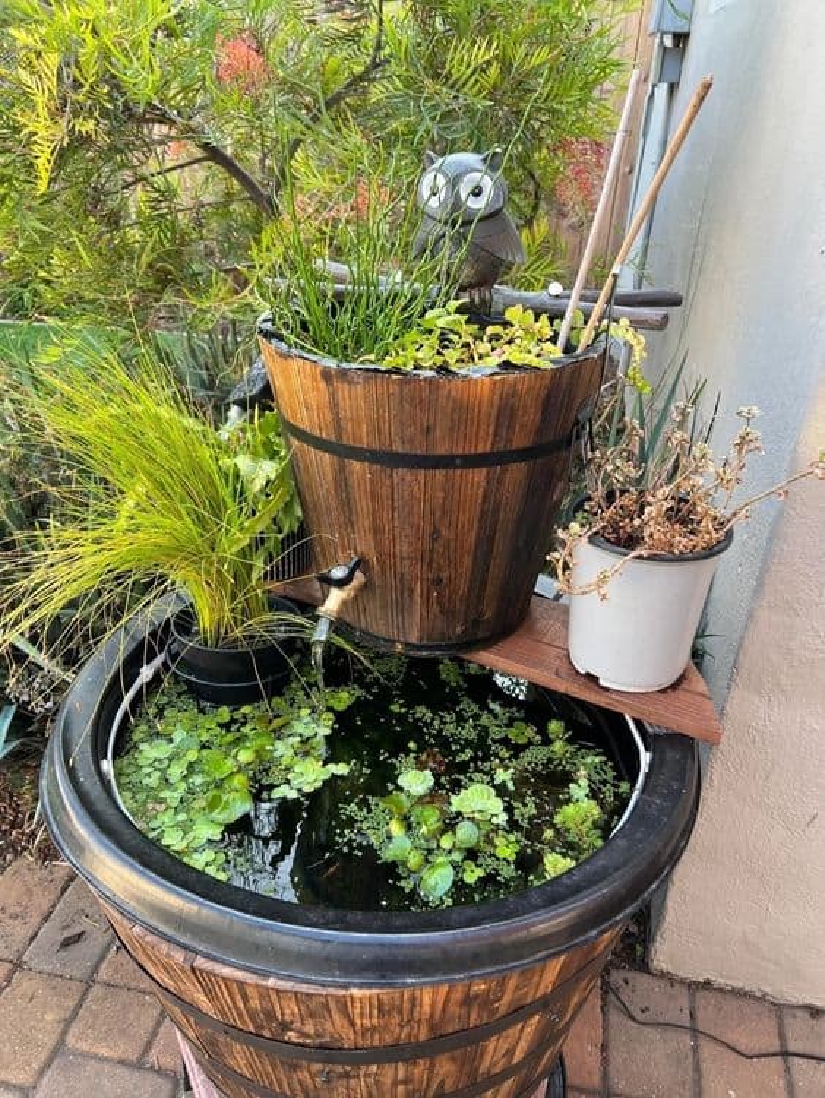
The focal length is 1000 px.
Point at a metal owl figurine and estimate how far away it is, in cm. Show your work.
Location: (467, 220)
Opposite edges: (452, 152), (489, 310)
Span in pixels = √((489 − 452)² + (310 − 152)²) = 162 px
Real span ≈ 20.3 cm
Distance = focal length × real span / span in pixels = 1000 × 20.3 / 162 = 125.3 cm
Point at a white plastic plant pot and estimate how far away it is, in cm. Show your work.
Location: (638, 614)
Opposite edges: (585, 673), (729, 531)
Span in pixels = √((729 − 585)² + (673 − 531)²) = 202 px
Real span ≈ 24.0 cm
Distance = focal length × real span / span in pixels = 1000 × 24.0 / 202 = 118.8 cm
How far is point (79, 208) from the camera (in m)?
1.680
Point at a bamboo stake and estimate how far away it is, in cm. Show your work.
Location: (600, 206)
Opposite edges: (562, 350), (638, 69)
Span in pixels = √((638 − 562)² + (350 − 69)²) = 291 px
Real span ≈ 31.5 cm
Distance = focal length × real span / span in pixels = 1000 × 31.5 / 291 = 108.2 cm
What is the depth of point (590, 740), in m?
1.431
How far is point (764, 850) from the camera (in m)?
1.576
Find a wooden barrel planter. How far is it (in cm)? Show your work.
Location: (430, 487)
Opposite edges: (264, 329), (530, 595)
Span in pixels = √((530 − 264)² + (595 − 329)²) = 376 px
Real span ≈ 44.8 cm
Distance = focal length × real span / span in pixels = 1000 × 44.8 / 376 = 119.1 cm
